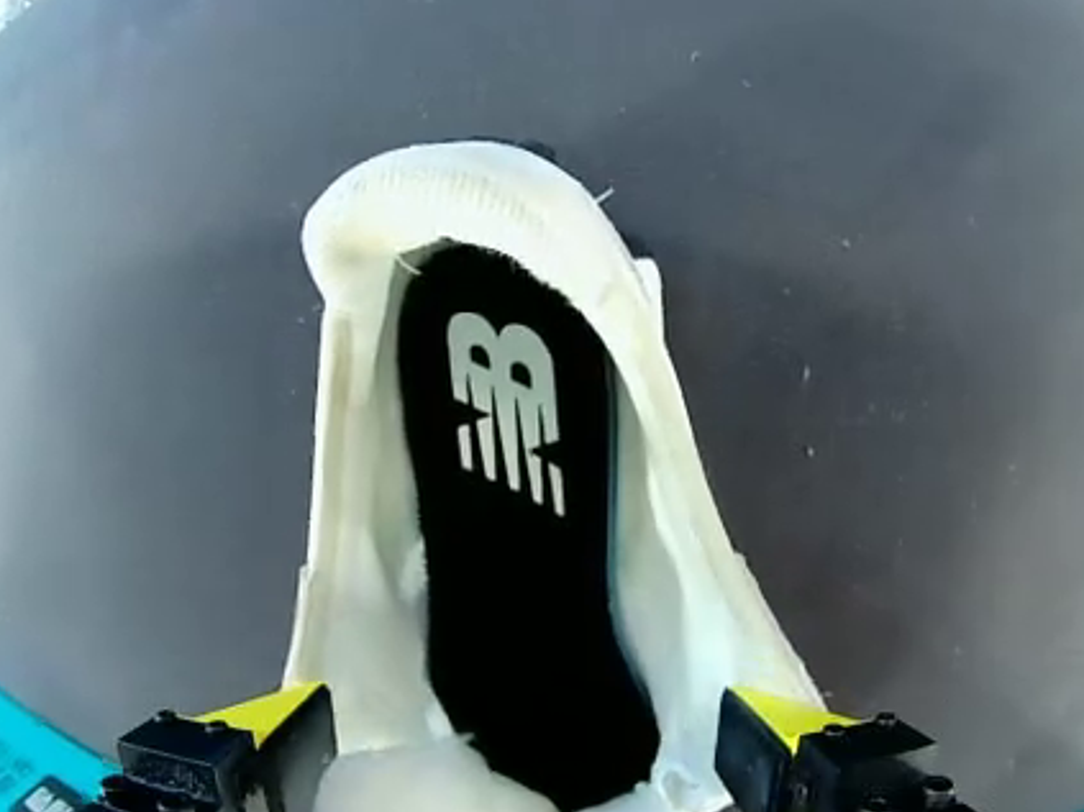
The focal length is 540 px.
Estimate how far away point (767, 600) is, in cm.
19.4
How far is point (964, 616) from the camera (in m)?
0.18
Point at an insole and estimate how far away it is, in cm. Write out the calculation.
Location: (500, 367)
Endpoints: (423, 540), (611, 517)
Span in pixels = √((611 − 423)² + (540 − 517)²) = 189 px
Actual span ≈ 5.7 cm
Depth = focal length × actual span / span in pixels = 540 × 5.7 / 189 = 16.3 cm
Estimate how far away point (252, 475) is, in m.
0.21
